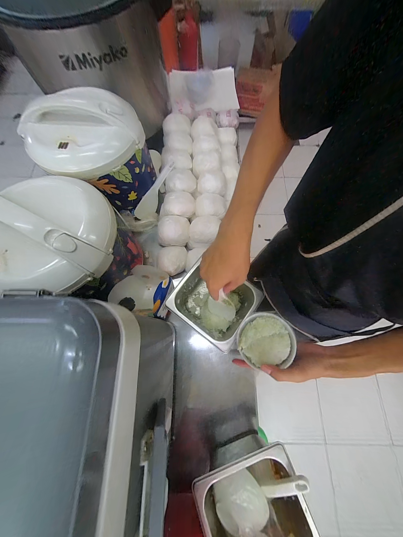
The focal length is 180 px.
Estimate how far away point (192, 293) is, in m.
0.379
